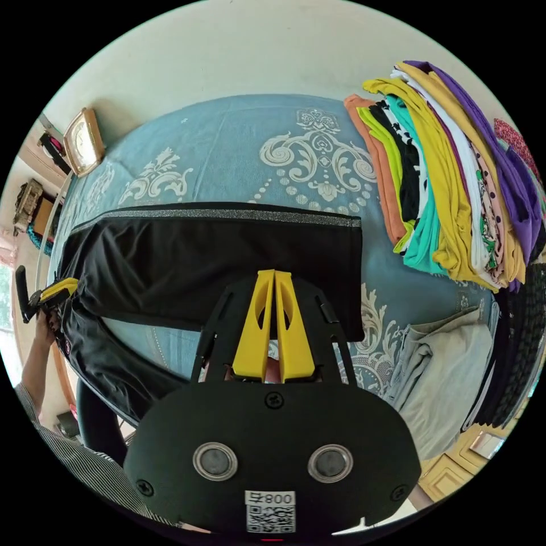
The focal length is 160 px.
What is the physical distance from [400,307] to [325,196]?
0.194 metres

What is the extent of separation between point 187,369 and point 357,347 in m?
0.239

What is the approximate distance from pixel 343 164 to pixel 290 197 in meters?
0.124

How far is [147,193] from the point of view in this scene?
0.241m

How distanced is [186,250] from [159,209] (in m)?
0.122

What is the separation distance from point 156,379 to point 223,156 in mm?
402

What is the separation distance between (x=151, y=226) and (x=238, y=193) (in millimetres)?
167

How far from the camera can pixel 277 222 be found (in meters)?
0.208

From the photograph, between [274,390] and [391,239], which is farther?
[391,239]

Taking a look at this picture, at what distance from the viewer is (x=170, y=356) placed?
193 millimetres

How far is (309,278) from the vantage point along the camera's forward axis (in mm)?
195

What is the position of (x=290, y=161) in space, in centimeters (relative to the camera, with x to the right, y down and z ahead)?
(2.5, -19.6, 22.5)

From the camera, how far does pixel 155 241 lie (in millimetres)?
217

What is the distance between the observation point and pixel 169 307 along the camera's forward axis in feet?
0.649

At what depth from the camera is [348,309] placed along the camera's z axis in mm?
186

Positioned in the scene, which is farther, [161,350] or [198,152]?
[198,152]

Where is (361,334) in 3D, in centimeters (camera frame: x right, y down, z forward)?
(11.1, 7.2, 18.2)

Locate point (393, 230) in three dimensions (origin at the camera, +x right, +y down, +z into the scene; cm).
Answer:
(15.7, -6.4, 17.4)

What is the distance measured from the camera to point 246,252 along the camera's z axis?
20.3 centimetres

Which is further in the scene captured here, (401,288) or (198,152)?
(198,152)

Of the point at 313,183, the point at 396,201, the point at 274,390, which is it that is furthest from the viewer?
the point at 313,183

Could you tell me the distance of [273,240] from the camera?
0.669 ft

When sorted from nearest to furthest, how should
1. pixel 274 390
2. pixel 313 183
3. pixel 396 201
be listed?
pixel 274 390
pixel 396 201
pixel 313 183
